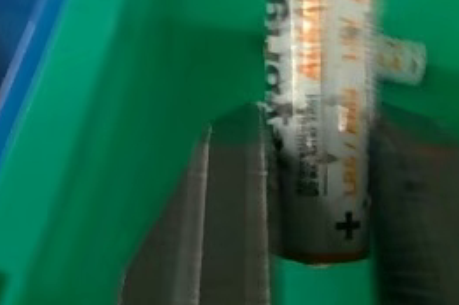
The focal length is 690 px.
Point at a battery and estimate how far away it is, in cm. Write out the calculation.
Pixel: (324, 67)
Edges: (265, 73), (375, 73)
Span in pixels = 375 − 265 = 110 px
Actual span ≈ 1.4 cm
Depth = focal length × actual span / span in pixels = 690 × 1.4 / 110 = 8.8 cm
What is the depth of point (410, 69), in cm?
20.3
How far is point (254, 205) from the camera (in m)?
0.07
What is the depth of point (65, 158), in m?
0.12
